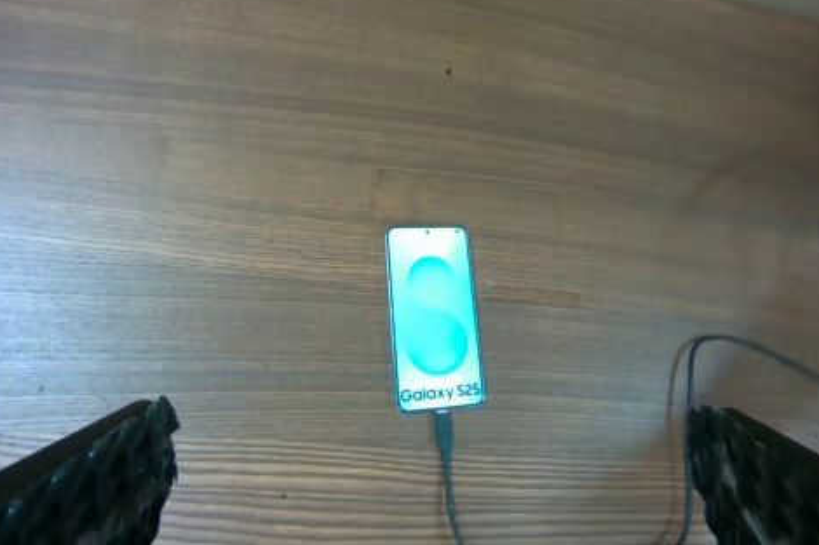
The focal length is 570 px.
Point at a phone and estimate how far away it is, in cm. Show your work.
Position in the image: (434, 324)
Edges: (424, 226), (441, 408)
Apparent size = sqrt((441 - 424)^2 + (408 - 226)^2) = 183 px
Actual size ≈ 14.5 cm
Depth = focal length * actual size / apparent size = 570 * 14.5 / 183 = 45.2 cm
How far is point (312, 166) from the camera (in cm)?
46.4
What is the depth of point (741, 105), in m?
0.619
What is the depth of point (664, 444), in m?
0.480
